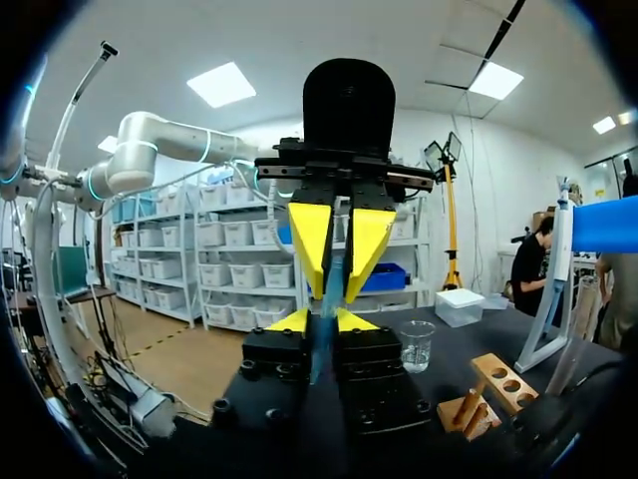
farther from viewpoint pixel (405,131) vs pixel (411,95) ... pixel (405,131)
pixel (477,159) depth estimate (feet) ... 6.9
pixel (170,209) or pixel (427,279) farther away ... pixel (170,209)
camera range to pixel (417,217) (feet) ... 6.6
pixel (221,98) range from camera (feet) ... 5.9
spatial distance pixel (405,131) to pixel (427,279) (feet) ... 5.8
pixel (411,95) to pixel (477,159) straight line (feet) ... 3.9
